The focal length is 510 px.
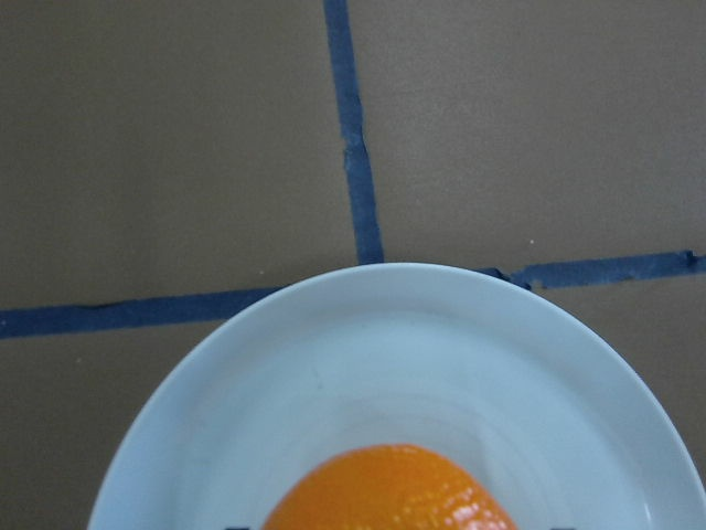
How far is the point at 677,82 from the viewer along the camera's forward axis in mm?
221

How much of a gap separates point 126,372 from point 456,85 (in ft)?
0.55

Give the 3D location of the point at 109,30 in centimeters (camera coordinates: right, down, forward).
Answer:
(-9.8, -9.3, 20.3)

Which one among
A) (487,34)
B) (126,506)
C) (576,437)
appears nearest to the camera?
(126,506)

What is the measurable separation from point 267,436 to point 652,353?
0.465 feet

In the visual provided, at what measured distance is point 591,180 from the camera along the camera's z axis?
205 mm

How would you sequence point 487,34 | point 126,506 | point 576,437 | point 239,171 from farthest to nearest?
point 487,34 → point 239,171 → point 576,437 → point 126,506

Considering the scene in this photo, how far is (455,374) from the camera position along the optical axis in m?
0.17

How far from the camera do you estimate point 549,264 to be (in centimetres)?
19.4

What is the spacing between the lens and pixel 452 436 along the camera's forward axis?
0.17 m

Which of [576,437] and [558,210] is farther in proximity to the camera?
[558,210]

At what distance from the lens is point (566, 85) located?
0.21 meters

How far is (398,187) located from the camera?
0.646 ft

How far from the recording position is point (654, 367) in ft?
0.61

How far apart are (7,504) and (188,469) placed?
0.187 feet

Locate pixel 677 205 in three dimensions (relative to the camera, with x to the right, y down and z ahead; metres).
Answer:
(0.130, -0.023, 0.205)

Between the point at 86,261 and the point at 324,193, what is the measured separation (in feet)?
0.29

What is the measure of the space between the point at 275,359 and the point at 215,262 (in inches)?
1.68

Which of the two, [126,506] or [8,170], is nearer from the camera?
[126,506]

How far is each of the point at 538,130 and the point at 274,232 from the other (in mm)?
115

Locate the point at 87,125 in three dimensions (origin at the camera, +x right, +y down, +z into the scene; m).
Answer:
(-0.100, -0.052, 0.192)

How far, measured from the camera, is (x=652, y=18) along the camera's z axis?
22.9cm

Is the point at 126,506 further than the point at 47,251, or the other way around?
the point at 47,251
